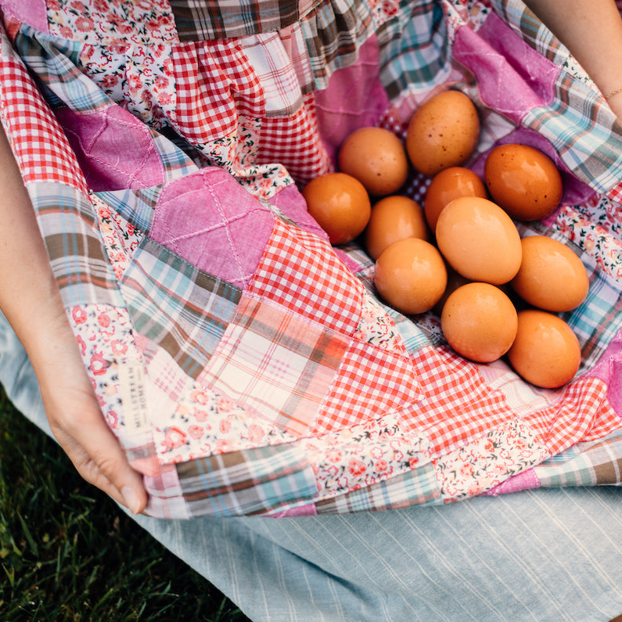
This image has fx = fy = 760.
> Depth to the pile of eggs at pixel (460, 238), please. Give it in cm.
42 cm
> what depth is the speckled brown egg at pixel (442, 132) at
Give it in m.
0.46 m
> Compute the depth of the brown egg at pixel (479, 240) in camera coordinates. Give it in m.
0.42 m
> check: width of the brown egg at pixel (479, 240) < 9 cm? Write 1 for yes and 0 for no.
1
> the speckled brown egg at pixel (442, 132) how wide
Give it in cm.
4 cm
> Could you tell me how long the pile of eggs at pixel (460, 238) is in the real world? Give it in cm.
19 cm
